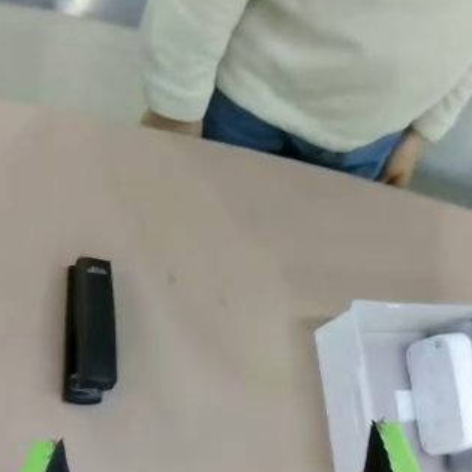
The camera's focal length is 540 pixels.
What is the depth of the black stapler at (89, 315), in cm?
44.7
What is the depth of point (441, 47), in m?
0.494
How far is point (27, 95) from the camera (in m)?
1.468
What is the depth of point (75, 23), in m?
1.634
